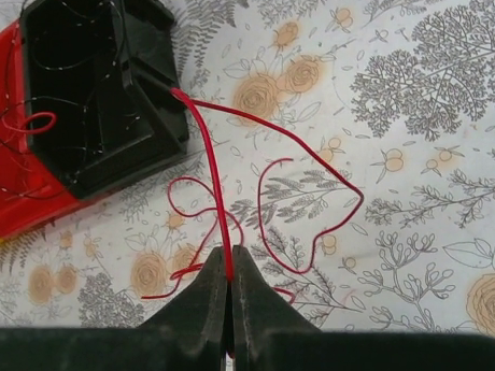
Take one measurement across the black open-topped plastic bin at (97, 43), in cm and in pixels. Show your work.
Real size: about 12.9 cm
Opposite edges: (24, 79), (174, 60)
Size in pixels = sqrt((174 - 24)^2 + (79 - 60)^2) = 151 px
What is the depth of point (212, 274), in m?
0.11
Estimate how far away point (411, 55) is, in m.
0.28
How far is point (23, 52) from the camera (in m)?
0.37
